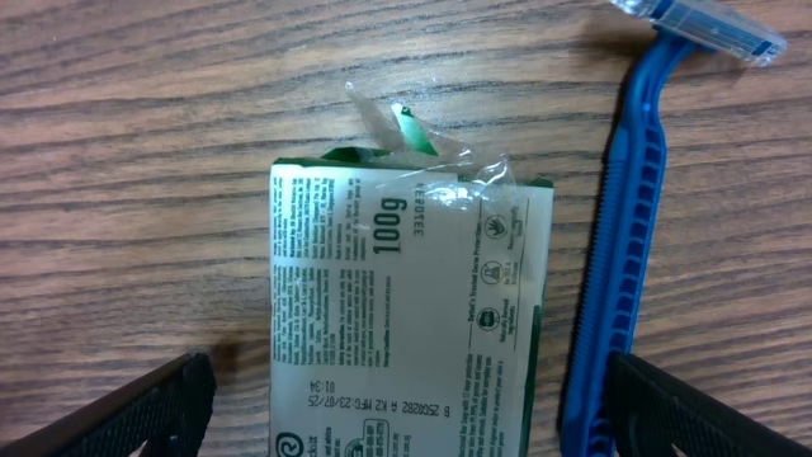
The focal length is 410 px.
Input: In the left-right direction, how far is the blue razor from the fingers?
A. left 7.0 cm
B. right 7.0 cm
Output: B.
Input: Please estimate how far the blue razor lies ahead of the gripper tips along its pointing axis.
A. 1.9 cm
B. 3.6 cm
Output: B.
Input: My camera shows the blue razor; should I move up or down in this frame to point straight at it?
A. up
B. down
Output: A.
